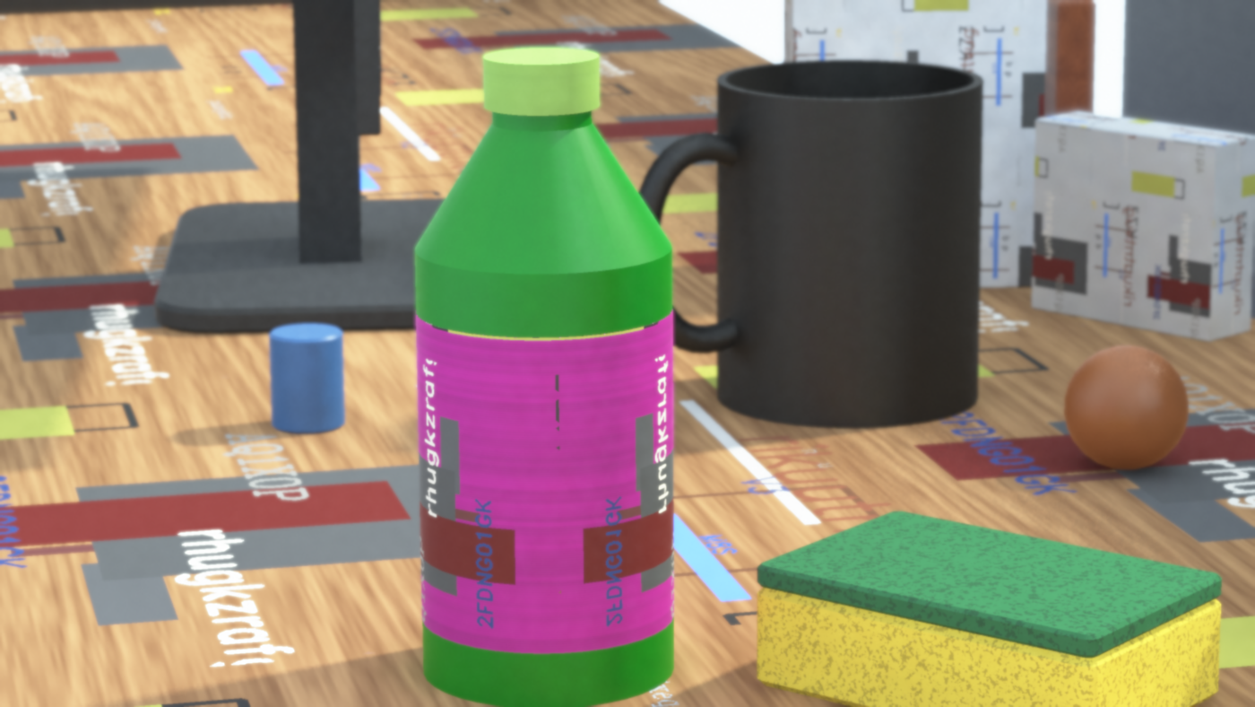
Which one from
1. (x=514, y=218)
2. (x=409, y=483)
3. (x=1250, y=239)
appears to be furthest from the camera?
(x=1250, y=239)

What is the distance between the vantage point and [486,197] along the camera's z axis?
2.906ft

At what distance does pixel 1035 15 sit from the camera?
4.491 ft

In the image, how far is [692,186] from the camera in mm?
1615

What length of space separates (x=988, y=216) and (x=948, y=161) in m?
0.220

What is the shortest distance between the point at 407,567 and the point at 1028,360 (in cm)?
33.2

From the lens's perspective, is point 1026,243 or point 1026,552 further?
point 1026,243

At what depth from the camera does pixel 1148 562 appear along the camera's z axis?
910 mm

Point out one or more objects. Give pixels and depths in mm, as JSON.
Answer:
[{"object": "box", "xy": [1144, 224], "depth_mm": 1311}, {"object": "bottle", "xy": [545, 407], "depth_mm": 883}]

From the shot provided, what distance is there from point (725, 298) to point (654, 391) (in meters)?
0.304

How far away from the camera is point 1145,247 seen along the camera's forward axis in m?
1.312

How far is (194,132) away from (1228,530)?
833 millimetres

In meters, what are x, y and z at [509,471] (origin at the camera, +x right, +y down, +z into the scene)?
(-0.030, 0.030, 0.888)

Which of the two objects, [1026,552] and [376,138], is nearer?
[1026,552]

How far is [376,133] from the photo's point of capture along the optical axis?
3.797ft

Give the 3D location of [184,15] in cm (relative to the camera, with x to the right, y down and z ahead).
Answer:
(-27.8, -21.2, 219.3)

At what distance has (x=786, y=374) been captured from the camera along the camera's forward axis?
1.181m

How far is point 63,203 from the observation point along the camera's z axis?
1584 millimetres
